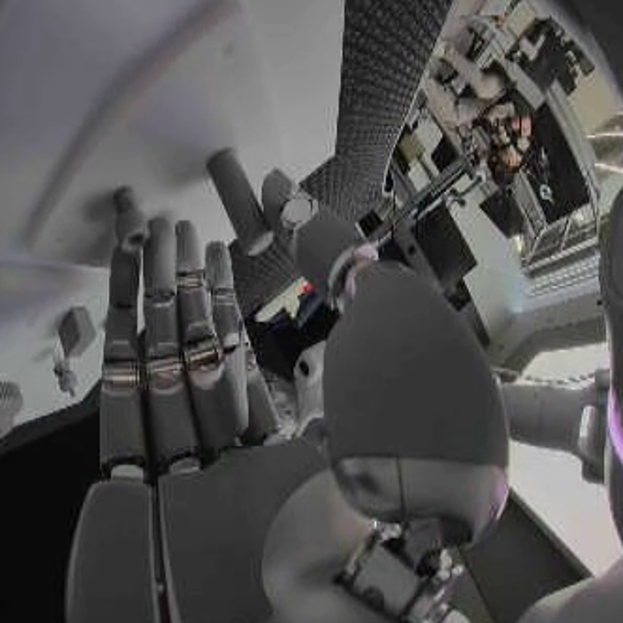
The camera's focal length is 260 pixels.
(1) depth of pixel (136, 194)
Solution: Depth: 3.4 in.
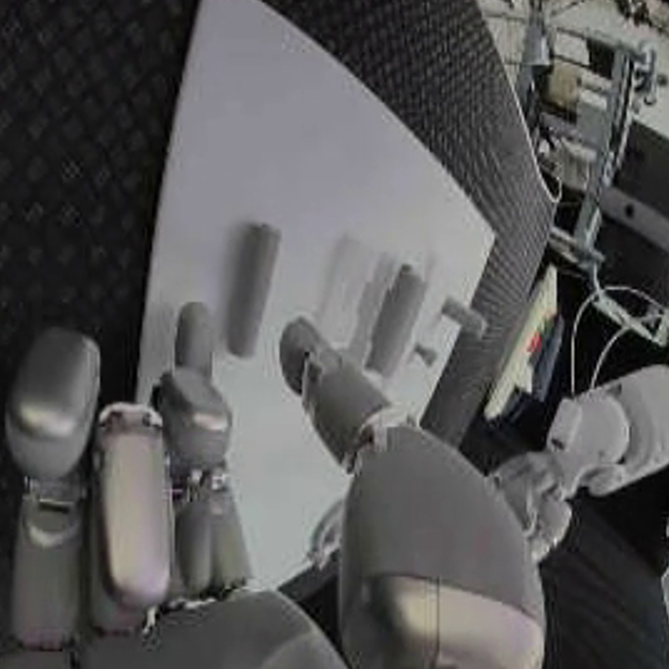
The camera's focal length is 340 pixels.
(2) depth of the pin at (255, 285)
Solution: Depth: 5.6 in.
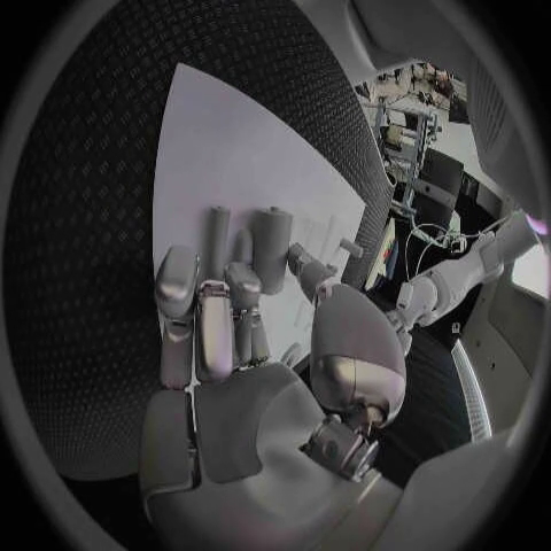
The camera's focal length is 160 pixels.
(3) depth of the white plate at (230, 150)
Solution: Depth: 3.8 in.
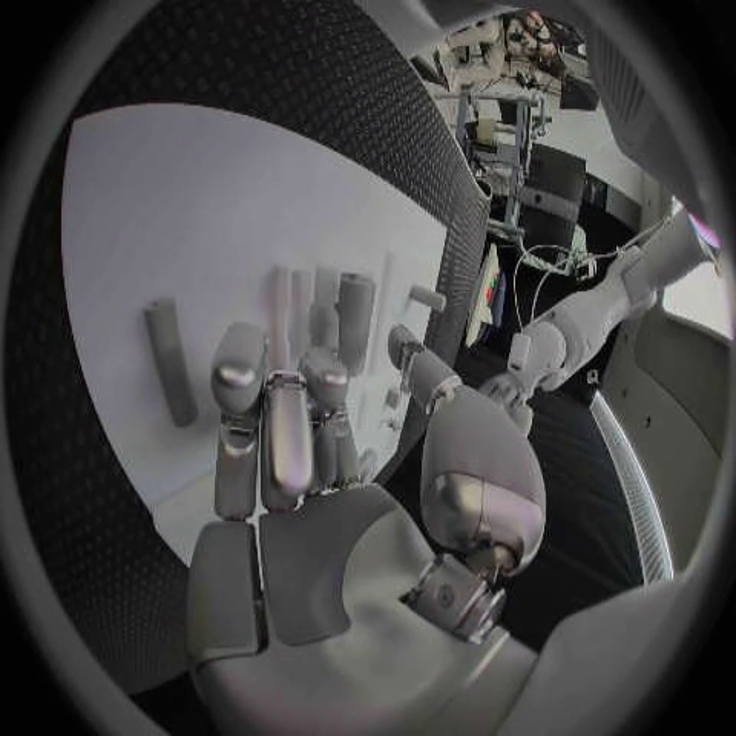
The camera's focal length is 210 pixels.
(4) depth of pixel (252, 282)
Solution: Depth: 3.9 in.
